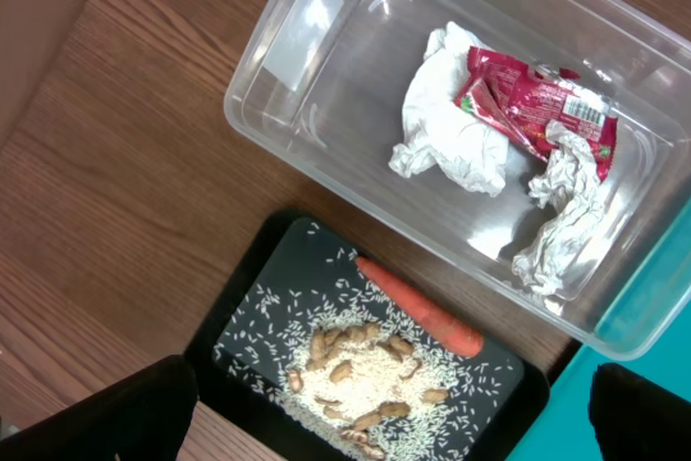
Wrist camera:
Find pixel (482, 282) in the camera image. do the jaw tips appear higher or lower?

lower

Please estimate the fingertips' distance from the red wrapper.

26.9 cm

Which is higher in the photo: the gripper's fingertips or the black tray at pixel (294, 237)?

the black tray at pixel (294, 237)

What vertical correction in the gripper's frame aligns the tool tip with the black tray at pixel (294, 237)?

down 9.6 cm

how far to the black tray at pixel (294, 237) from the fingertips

29.2 cm

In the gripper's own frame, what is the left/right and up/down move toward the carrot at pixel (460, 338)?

right 5.5 cm; down 15.8 cm

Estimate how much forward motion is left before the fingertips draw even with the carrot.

20.0 cm

